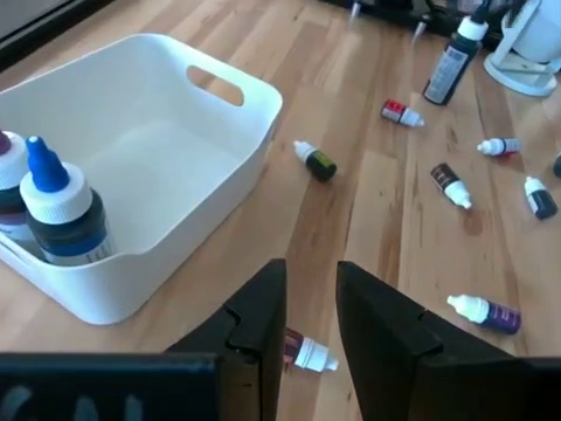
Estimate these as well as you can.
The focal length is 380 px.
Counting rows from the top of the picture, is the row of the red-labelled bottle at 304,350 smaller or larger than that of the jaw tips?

The row number is larger for the red-labelled bottle at 304,350.

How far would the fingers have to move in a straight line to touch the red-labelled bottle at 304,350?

Around 13.5 centimeters to the red-labelled bottle at 304,350.

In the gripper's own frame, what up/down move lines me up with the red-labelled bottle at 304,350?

Move the gripper 10.0 centimeters down.

